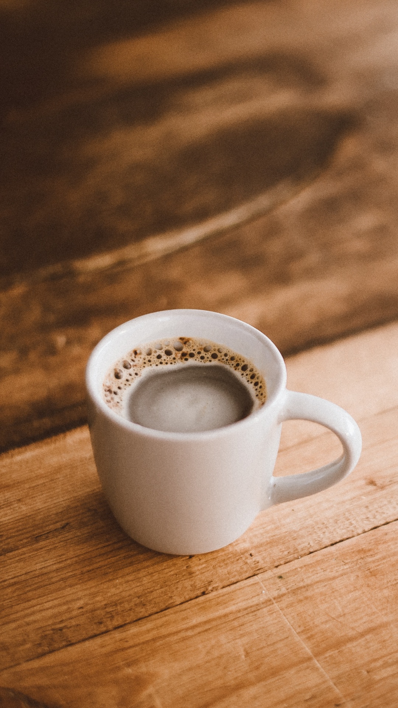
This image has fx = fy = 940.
The spot at pixel x=121, y=575 is how far from the camera in mm? No need to be exact.
Answer:
409 millimetres.
Say the depth of the mug rim. In mm, please. No need to be exact.
Answer:
366 millimetres.
Determine the distance from the mug handle at x=329, y=470 to the mug rim at x=181, y=435. In mm, please. No need to be exact.
Answer:
75 millimetres.
Measure the straight-line distance from the white ceramic mug at x=209, y=460 to the spot at pixel x=121, y=575. In mm, please. No need to be exact.
Answer:
76 millimetres.
If I drew a straight line from the spot at pixel x=120, y=559 to the spot at pixel x=227, y=557, how long would it be in mm? No need to be exact.
Answer:
47 millimetres.
